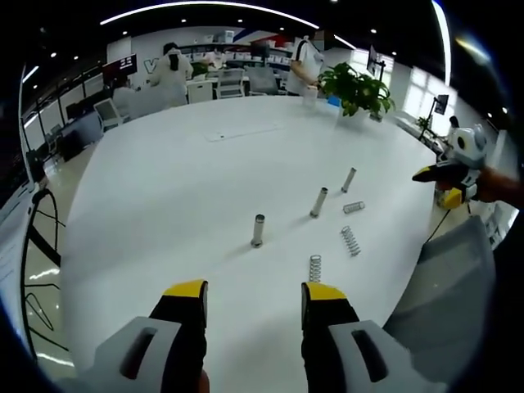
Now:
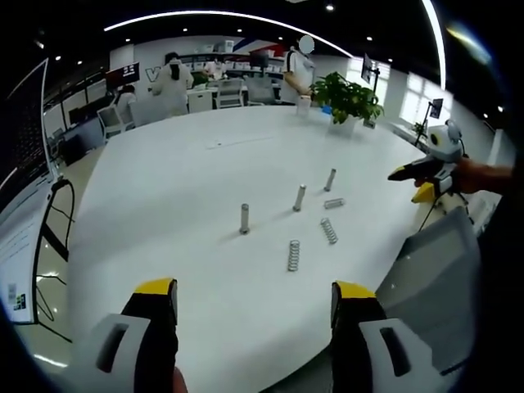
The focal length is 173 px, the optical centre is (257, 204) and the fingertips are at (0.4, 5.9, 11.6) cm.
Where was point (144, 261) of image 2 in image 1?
[143, 277]
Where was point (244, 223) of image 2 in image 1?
[257, 235]
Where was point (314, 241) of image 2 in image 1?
[335, 254]
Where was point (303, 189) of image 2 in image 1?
[324, 193]
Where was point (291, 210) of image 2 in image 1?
[308, 216]
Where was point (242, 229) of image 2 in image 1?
[255, 242]
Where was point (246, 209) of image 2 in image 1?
[261, 221]
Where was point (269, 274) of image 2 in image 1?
[288, 293]
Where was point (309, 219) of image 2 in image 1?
[327, 227]
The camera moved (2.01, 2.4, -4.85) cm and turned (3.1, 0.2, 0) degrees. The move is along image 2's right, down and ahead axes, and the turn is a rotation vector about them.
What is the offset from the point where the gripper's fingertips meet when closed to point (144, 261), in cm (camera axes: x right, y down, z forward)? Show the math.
Match in image 1: (143, 277)
Lens distortion: too large to triangulate
Depth ~ 22.6 cm
Right of the camera ~ -18.4 cm
Down from the camera ~ 9.3 cm
Offset = (right, down, depth) - fingertips = (-18.4, 9.3, 22.6) - (0.4, 5.9, 11.6) = (-18.8, 3.4, 11.0) cm
Is that point where the fingertips would close? no
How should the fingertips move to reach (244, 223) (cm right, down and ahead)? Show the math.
Match in image 1: (257, 235)
Lens distortion: small
With the camera's turn undone = (257, 235) rotated by (-3.1, -0.2, 0) degrees = (256, 245)
Shift in y = 245 - 223 = 22 px
Pixels from centre = 245 - 204 = 41 px
Depth = (focal length * move down - pixels from centre * move ahead) / shift = (173 * 2.4 - 41 * (-4.85)) / 22 = (415.2 - (-198.85)) / 22 = 614.05 / 22 = 27.9 cm
Right of the camera = (x - centre x) * depth / focal length = (244 - 257) * 27.9 / 173 = -2.1 cm
Down from the camera = (y - centre y) * depth / focal length = (223 - 204) * 27.9 / 173 = 3.1 cm
Offset = (right, down, depth) - fingertips = (-2.1, 3.1, 27.9) - (0.4, 5.9, 11.6) = (-2.5, -2.8, 16.3) cm
Is that point where the fingertips would close? no
